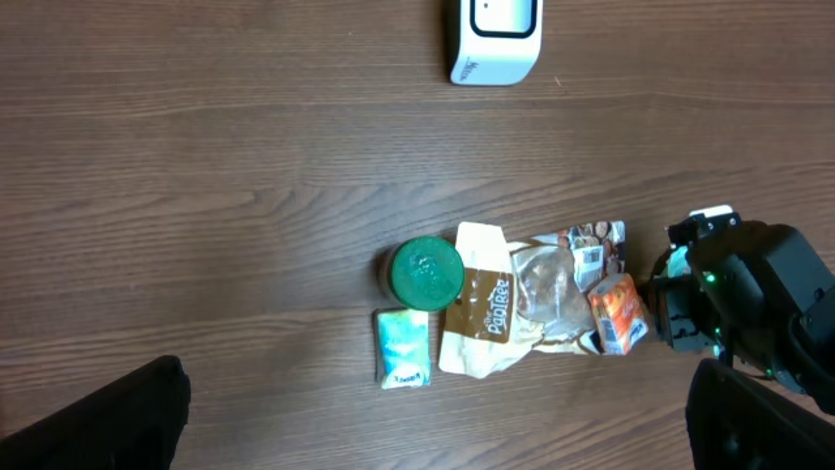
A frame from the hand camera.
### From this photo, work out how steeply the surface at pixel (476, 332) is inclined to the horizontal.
23 deg

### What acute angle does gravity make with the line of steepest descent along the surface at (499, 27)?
72 deg

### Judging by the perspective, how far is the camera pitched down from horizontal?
76 deg

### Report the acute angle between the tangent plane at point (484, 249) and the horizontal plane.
3 deg

